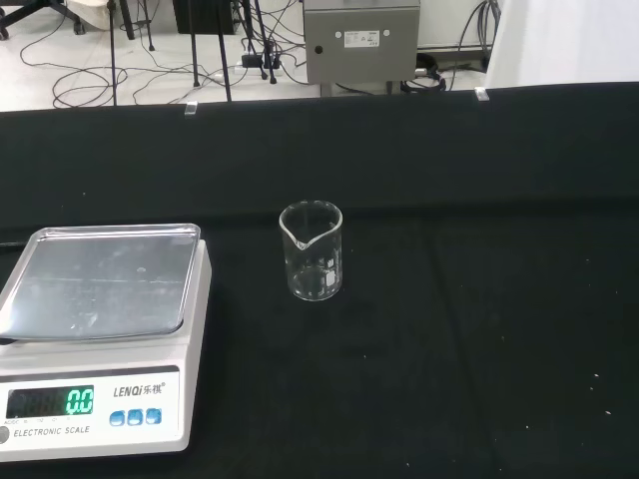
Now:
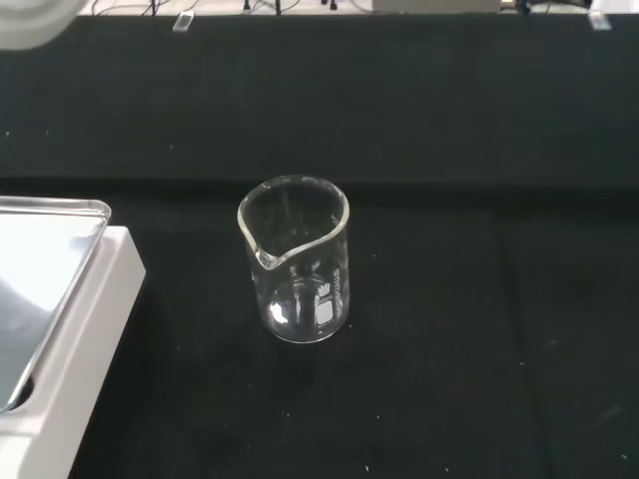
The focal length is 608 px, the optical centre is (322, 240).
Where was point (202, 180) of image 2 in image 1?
[232, 214]
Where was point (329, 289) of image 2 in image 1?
[333, 263]
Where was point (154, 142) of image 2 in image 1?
[193, 192]
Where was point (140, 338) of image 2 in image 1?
[217, 306]
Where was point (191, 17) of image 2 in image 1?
[195, 106]
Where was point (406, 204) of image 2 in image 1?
[367, 219]
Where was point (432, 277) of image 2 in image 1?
[389, 259]
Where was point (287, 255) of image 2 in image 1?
[311, 241]
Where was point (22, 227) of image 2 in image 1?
[147, 241]
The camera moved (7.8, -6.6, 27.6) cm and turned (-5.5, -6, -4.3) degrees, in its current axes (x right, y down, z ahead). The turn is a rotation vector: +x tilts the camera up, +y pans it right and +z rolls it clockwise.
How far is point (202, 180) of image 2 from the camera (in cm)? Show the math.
In image 1: (232, 214)
Lens distortion: small
Corrected for the turn = (232, 214) rotated by (5.5, 6, 4.3) degrees = (300, 151)
Disparity in x = 300 - 202 = 98 px
Pixels from centre = 300 - 322 = -22 px
Depth = (focal length * move right - pixels from centre * move ahead) / disparity = (608 * 7.8 - (-22) * 27.6) / 98 = (4742.4 - (-607.2)) / 98 = 5349.6 / 98 = 54.6 cm
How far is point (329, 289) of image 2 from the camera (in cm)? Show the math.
In image 1: (333, 263)
Lens distortion: small
Corrected for the turn = (333, 263) rotated by (5.5, 6, 4.3) degrees = (398, 208)
Disparity in y = 208 - 289 = -81 px
Pixels from centre = 208 - 240 = -32 px
Depth = (focal length * move down - pixels from centre * move ahead) / disparity = (608 * (-6.6) - (-32) * 27.6) / (-81) = (-4012.8 - (-883.2)) / (-81) = -3129.6 / (-81) = 38.6 cm
